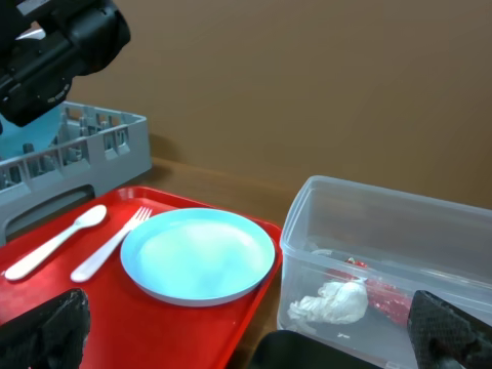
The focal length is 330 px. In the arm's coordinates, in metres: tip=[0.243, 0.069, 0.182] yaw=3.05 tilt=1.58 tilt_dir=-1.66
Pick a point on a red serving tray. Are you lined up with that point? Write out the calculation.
Red serving tray: pixel (151, 333)
Going straight down, the gripper lands: below the picture
Gap right in the picture ≈ -0.075 m
Gap up in the picture ≈ 0.149 m
Picture right, in the arm's axes = (cos(yaw), sin(yaw)) = (cos(3.05), sin(3.05)) = (-0.996, 0.091)
Picture up, in the arm's axes = (-sin(yaw), cos(yaw)) = (-0.091, -0.996)
Move = gap right × picture right + gap up × picture up = -0.075 × (-0.996, 0.091) + 0.149 × (-0.091, -0.996) = (0.061, -0.155) m
Target = tip + move = (0.243, 0.069) + (0.061, -0.155) = (0.304, -0.086) m
Length of the move = √(0.061² + (-0.155)²) = 0.167 m
Lined up (within 0.02 m)? 0.167 ≥ 0.02, so no
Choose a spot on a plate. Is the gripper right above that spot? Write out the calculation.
Plate: pixel (198, 252)
Going straight down, the gripper lands: below the picture
Gap right in the picture ≈ -0.049 m
Gap up in the picture ≈ 0.275 m
Picture right, in the arm's axes = (cos(yaw), sin(yaw)) = (cos(3.05), sin(3.05)) = (-0.996, 0.091)
Picture up, in the arm's axes = (-sin(yaw), cos(yaw)) = (-0.091, -0.996)
Move = gap right × picture right + gap up × picture up = -0.049 × (-0.996, 0.091) + 0.275 × (-0.091, -0.996) = (0.024, -0.278) m
Target = tip + move = (0.243, 0.069) + (0.024, -0.278) = (0.267, -0.209) m
Length of the move = √(0.024² + (-0.278)²) = 0.279 m
Lined up (within 0.02 m)? 0.279 ≥ 0.02, so no
